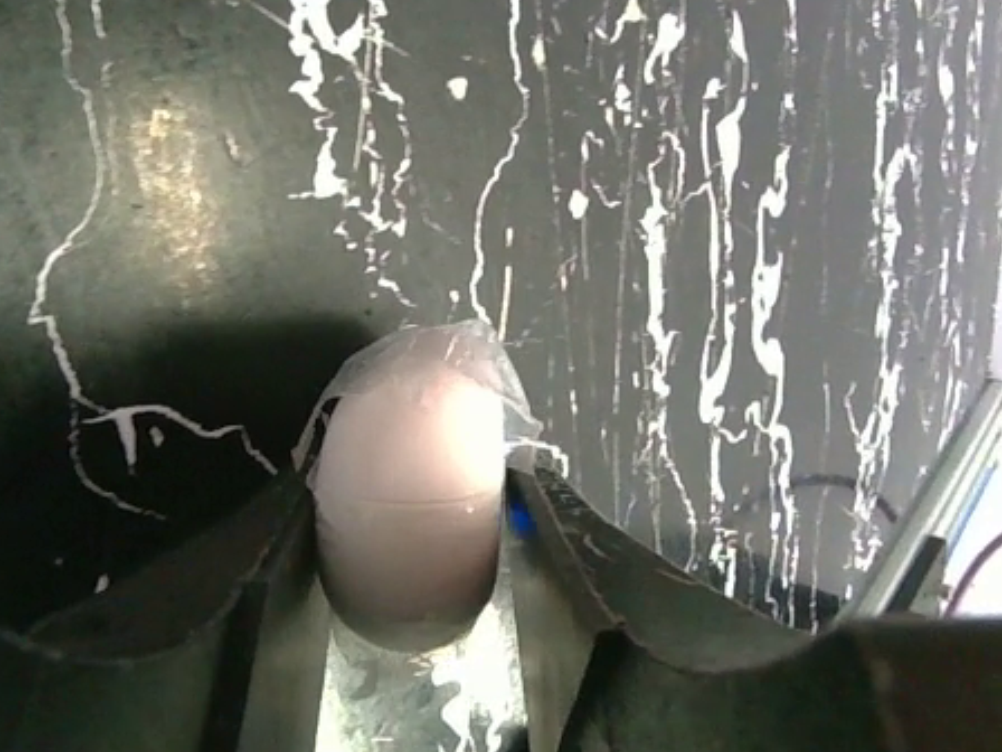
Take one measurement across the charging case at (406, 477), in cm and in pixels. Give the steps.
Actual span ≈ 4.9 cm
Edges: (360, 635), (452, 324)
Span in pixels = √((452 − 360)² + (635 − 324)²) = 324 px
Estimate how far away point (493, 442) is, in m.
0.128
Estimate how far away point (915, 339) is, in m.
0.455
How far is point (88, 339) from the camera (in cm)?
11.8
